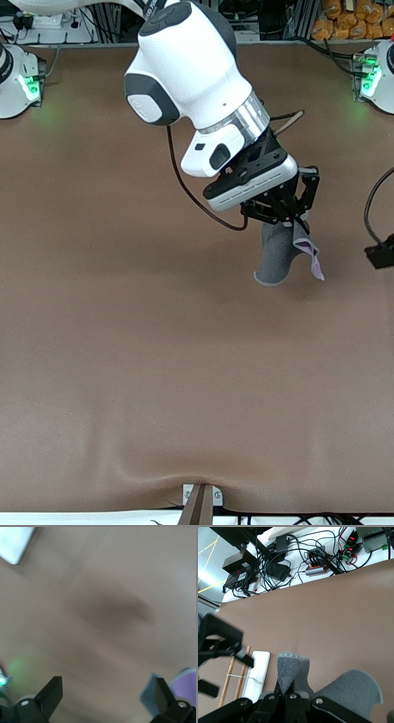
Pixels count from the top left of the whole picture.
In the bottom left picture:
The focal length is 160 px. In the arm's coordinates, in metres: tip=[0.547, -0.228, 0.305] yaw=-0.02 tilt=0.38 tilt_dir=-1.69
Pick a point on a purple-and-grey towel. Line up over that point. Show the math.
Purple-and-grey towel: at (191, 688)
Spot straight below the gripper: (119, 599)
Offset right in the picture ≈ 0.103 m
Offset up in the picture ≈ -0.037 m
Picture right, in the arm's axes = (cos(yaw), sin(yaw)) = (cos(-0.02), sin(-0.02)) = (1.000, -0.020)
Picture up, in the arm's axes = (-sin(yaw), cos(yaw)) = (0.020, 1.000)
Move = offset right × picture right + offset up × picture up = 0.103 × (1.000, -0.020) + (-0.037) × (0.020, 1.000) = (0.102, -0.039) m
Target = tip + move = (0.547, -0.228) + (0.102, -0.039) = (0.649, -0.267) m
Length of the move = √(0.102² + (-0.039)²) = 0.109 m
Lined up to begin with (within 0.02 m)? 0.109 ≥ 0.02, so no
